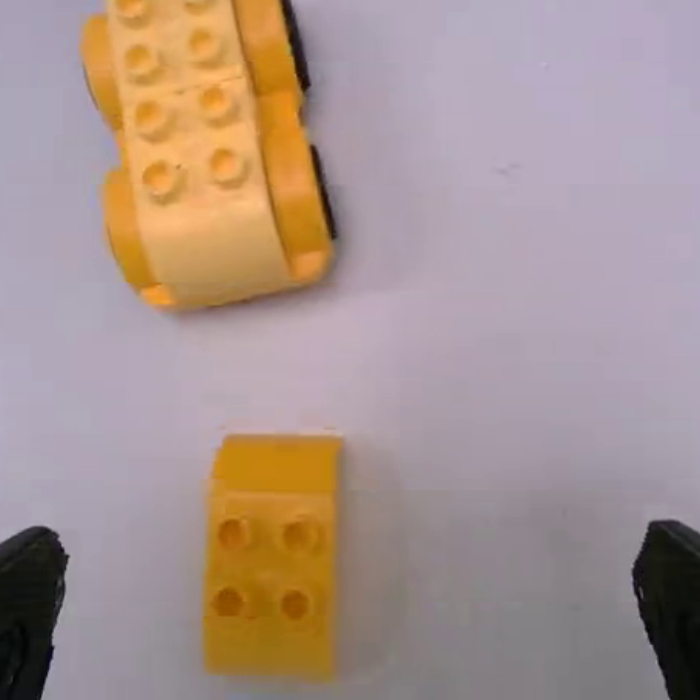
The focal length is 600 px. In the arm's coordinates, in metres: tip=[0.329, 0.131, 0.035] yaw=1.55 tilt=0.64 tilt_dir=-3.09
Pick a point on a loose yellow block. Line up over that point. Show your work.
Loose yellow block: pixel (274, 579)
Going straight down, the gripper lands at: (370, 512)
Gap right in the picture: about -0.023 m
Gap up in the picture: about -0.013 m
Picture right, in the arm's axes = (cos(yaw), sin(yaw)) = (cos(1.55), sin(1.55)) = (0.021, 1.000)
Picture up, in the arm's axes = (-sin(yaw), cos(yaw)) = (-1.000, 0.021)
Move = gap right * picture right + gap up * picture up = -0.023 * (0.021, 1.000) + (-0.013) * (-1.000, 0.021) = (0.013, -0.023) m
New position = tip + move = (0.329, 0.131) + (0.013, -0.023) = (0.342, 0.108) m
Length of the move = sqrt(0.013^2 + (-0.023)^2) = 0.026 m
Lined up already (within 0.02 m)? 0.026 >= 0.02, so no
